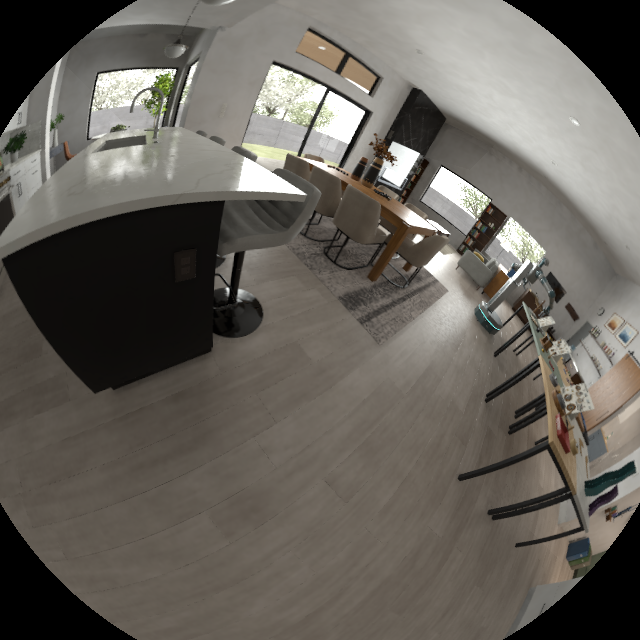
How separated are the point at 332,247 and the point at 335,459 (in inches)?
86.66

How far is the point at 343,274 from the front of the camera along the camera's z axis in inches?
87.25

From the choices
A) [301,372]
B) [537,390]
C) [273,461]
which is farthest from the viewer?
[537,390]

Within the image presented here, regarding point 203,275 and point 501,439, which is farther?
point 501,439

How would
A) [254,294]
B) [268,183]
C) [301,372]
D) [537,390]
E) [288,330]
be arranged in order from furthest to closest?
[537,390], [254,294], [288,330], [301,372], [268,183]

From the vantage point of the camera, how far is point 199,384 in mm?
1006

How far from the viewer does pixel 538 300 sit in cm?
462.8

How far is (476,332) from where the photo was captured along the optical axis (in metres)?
2.756

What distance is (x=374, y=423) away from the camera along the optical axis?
1243mm

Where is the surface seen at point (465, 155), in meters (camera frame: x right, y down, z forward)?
(5.120, -5.789, 5.086)

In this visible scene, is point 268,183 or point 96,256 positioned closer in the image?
point 96,256

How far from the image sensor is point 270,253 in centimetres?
199.7

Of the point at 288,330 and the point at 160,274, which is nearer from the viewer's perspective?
the point at 160,274

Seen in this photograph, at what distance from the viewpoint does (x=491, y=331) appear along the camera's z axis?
2.879 m

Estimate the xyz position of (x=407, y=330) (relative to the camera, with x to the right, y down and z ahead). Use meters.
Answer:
(0.841, 0.101, 2.022)

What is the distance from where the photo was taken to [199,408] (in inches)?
36.52

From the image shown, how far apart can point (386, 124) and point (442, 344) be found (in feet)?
19.409

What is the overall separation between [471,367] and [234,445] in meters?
2.453

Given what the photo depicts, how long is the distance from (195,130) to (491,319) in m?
5.616

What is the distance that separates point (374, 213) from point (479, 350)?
224.7 centimetres

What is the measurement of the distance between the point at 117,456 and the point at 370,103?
6755 mm

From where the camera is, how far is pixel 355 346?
161.9 centimetres

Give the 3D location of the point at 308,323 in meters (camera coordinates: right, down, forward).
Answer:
(-0.083, 0.025, 1.593)
